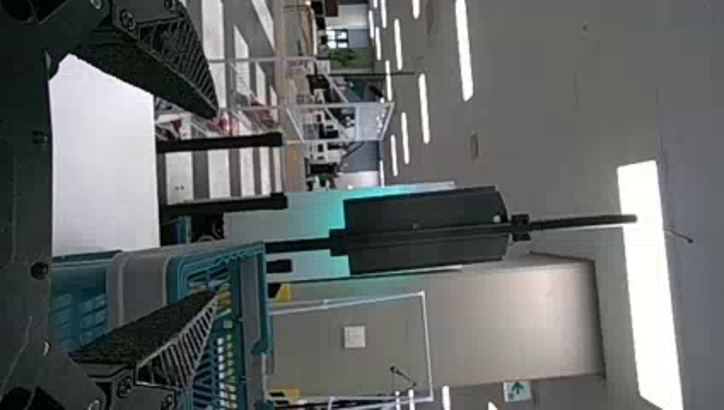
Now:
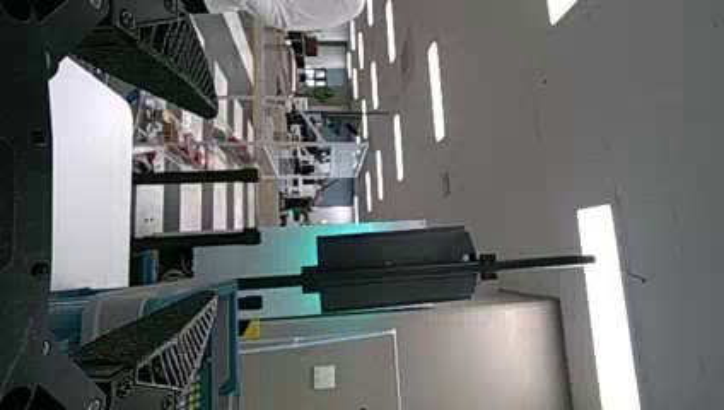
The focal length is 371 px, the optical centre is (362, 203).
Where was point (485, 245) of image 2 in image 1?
[516, 206]
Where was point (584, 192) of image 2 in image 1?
[626, 148]
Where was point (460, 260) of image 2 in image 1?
[490, 221]
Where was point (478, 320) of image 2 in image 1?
[509, 281]
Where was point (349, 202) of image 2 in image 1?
[374, 167]
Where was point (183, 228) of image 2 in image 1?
[213, 194]
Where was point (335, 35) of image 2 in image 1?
out of view
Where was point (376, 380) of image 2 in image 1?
[405, 339]
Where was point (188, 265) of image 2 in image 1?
[219, 231]
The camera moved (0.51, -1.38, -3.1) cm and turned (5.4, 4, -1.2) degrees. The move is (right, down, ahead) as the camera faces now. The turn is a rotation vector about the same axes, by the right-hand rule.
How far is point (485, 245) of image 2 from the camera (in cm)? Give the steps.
Same point in image 1: (516, 206)
Lens distortion: small
Without the rotation = (516, 206) rotated by (-5.4, -4, 1.2) degrees = (487, 243)
Parallax in x = 487 - 485 = 2 px, too small to triangulate
Depth by eye ≈ 342.4 cm
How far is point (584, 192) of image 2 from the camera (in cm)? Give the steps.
Same point in image 1: (626, 148)
Lens distortion: small
Without the rotation = (626, 148) rotated by (-5.4, -4, 1.2) degrees = (587, 190)
Parallax in x = 587 - 584 = 3 px, too small to triangulate
Depth by eye ≈ 215.3 cm
